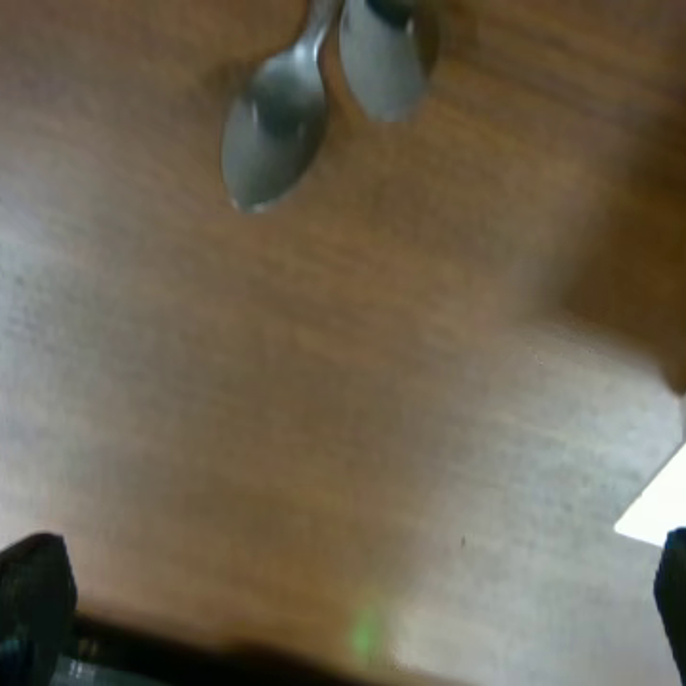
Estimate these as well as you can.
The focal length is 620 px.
1. After a 200 millimetres push forward along its pointing axis, is the end effector still shy of the spoon at [277, 117]?
No.
2. Measure the sideways offset of the spoon at [277, 117] from the jaws. (in millimetres)
25 millimetres left.
